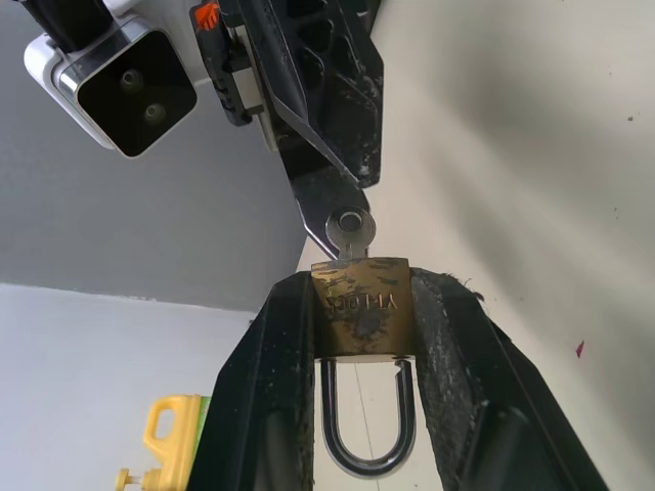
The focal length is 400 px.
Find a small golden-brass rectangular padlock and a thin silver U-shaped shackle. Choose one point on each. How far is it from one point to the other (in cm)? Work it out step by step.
Small golden-brass rectangular padlock: pixel (364, 294), depth ≈ 9.1 cm
Thin silver U-shaped shackle: pixel (362, 467), depth ≈ 9.2 cm
Difference across the image ≈ 4.1 cm
Depth difference = 9.2 - 9.1 = 0.1 cm
Distance = √(difference across the image² + depth difference²) = √(4.1² + 0.1²) = 4.1 cm
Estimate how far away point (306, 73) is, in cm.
8.7
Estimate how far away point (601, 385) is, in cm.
14.3
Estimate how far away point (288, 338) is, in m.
0.070
